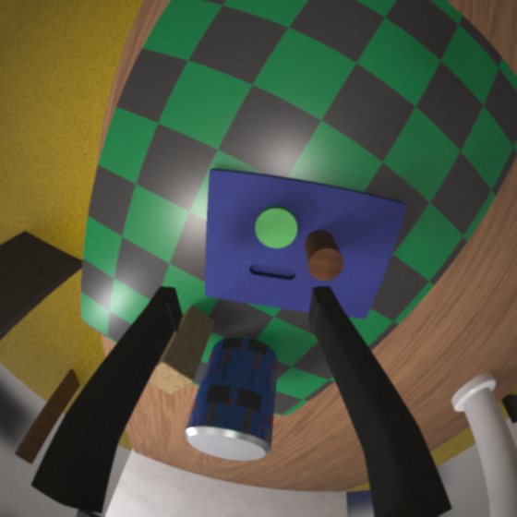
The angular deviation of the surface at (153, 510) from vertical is 0°.
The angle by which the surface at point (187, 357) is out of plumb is 0°.
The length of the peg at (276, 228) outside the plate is 9 mm.
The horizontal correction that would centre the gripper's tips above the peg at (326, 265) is 49 mm.
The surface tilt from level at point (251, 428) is 90°.
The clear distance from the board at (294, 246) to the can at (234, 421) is 46 mm.
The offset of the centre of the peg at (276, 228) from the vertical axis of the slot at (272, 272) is 40 mm.
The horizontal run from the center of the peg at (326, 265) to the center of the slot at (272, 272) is 44 mm.
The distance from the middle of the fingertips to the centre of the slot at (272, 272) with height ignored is 20 mm.
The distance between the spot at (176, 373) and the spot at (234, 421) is 57 mm.
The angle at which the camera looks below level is 63°.
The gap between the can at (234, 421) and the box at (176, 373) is 17 mm.
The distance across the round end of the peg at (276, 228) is 29 mm.
